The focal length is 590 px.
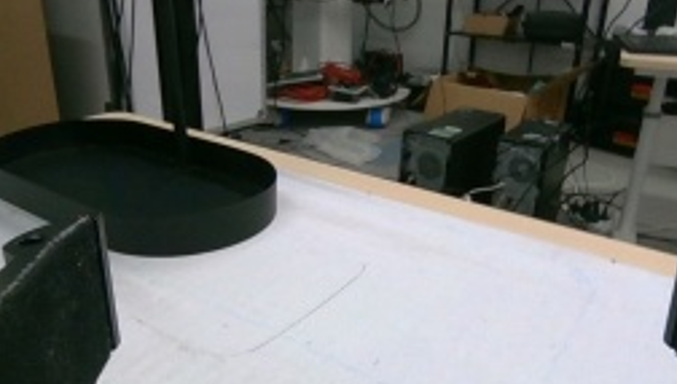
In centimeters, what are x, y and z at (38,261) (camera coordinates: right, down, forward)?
(-3.8, 0.9, 7.3)

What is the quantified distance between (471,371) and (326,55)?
3.040 meters

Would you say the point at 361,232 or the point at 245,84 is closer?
the point at 361,232

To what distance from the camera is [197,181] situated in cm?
52.5

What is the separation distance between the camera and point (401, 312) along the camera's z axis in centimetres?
33.9

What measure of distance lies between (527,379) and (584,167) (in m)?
2.464

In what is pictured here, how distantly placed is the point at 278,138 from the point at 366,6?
44.75 inches

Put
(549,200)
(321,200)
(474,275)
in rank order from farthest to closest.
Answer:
(549,200)
(321,200)
(474,275)

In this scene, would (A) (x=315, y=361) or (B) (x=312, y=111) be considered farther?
(B) (x=312, y=111)

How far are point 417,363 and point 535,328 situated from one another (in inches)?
3.05

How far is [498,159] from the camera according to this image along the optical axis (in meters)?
1.795

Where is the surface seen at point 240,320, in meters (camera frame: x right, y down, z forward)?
(-0.056, 0.073, 0.328)

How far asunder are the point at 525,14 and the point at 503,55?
0.327 m

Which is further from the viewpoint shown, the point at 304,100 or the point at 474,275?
the point at 304,100

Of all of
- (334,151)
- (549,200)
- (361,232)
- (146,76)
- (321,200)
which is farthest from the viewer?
(334,151)

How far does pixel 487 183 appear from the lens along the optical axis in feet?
6.139

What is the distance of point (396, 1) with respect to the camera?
342.7 cm

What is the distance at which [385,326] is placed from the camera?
32.6 cm

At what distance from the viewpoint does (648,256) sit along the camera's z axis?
447 millimetres

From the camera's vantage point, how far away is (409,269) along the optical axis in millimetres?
387

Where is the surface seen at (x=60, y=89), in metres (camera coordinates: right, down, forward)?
(-1.227, -0.449, 2.558)

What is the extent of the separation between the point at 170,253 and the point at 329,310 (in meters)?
0.125

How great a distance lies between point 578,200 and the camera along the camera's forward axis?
2.114 meters
